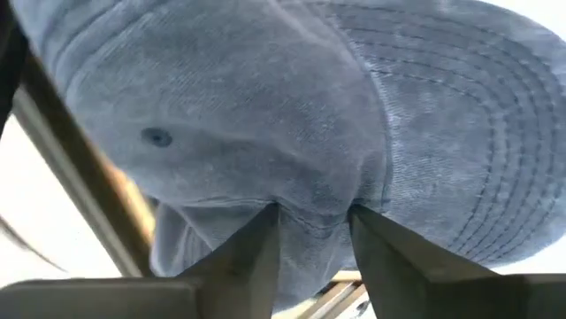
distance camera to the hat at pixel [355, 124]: 10 cm.
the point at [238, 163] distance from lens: 11 cm.
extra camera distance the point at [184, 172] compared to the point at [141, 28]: 3 cm.
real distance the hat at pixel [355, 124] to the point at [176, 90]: 6 cm.
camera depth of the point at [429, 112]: 10 cm.
